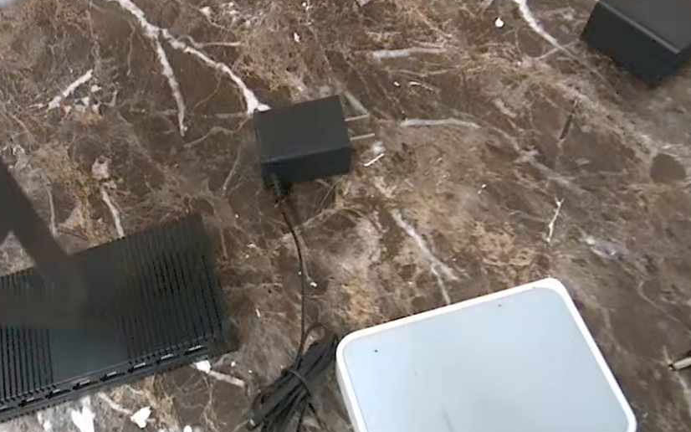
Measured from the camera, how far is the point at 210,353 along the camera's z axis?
0.270 metres

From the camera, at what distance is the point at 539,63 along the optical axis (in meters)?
0.375

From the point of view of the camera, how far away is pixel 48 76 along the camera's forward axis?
0.366 meters

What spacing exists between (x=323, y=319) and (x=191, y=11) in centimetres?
23.4

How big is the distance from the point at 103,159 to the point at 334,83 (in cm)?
15.0

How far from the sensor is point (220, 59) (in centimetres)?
37.4

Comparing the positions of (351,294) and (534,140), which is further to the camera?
(534,140)

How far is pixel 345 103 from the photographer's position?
0.358m

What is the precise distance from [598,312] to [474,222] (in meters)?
0.067

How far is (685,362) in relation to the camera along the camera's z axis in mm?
285

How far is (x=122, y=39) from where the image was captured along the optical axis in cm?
38.3

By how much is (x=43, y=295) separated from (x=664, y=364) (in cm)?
26.6

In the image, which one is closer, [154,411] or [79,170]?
[154,411]

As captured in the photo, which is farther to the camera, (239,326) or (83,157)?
(83,157)

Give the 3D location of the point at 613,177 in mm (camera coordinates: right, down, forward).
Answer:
(130, -16, 337)

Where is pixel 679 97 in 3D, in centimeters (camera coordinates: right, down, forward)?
(16.9, -5.6, 36.4)

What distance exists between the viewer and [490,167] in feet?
1.110
